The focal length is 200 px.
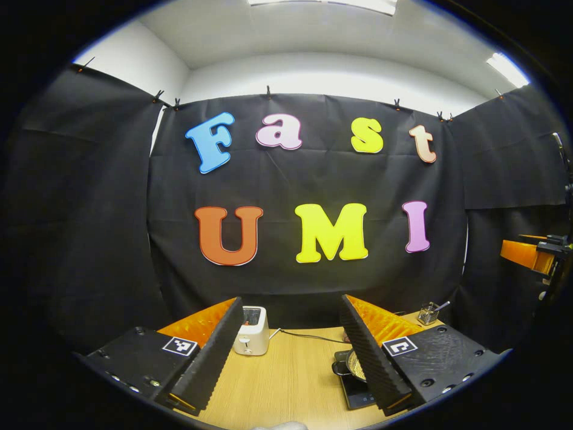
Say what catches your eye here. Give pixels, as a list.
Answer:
- table (286, 383)
- thin cord (303, 335)
- small wire holder (429, 312)
- cooktop (356, 389)
- white toaster (252, 330)

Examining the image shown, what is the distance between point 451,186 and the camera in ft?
2.408

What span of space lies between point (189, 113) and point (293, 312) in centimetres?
108.9

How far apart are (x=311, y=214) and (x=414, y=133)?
2.276 ft

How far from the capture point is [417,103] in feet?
2.532

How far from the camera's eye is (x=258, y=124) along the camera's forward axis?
2.326 feet

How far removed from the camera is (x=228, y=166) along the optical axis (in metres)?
0.699

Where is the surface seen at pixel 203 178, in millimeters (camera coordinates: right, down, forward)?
(-323, -159, 693)

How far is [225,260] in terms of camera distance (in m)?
0.690

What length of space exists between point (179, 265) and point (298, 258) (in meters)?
0.485

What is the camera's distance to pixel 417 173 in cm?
72.0

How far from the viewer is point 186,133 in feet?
2.255

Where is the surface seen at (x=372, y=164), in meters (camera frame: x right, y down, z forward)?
(0.349, -0.237, 0.713)

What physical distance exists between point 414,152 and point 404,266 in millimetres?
602

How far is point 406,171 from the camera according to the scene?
716 millimetres
